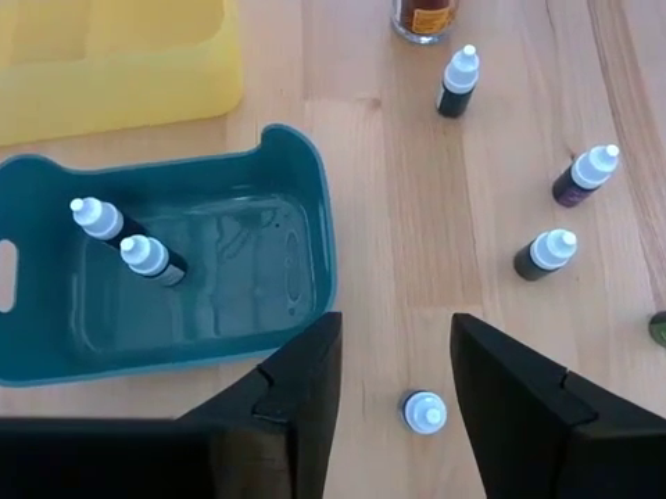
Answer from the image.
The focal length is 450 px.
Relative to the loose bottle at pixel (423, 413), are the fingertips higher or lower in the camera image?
higher
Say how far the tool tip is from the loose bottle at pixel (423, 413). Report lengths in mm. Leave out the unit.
94
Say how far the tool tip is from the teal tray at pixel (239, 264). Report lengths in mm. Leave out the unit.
156
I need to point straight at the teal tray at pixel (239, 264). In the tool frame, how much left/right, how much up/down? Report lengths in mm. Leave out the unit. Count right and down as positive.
(-73, 34)
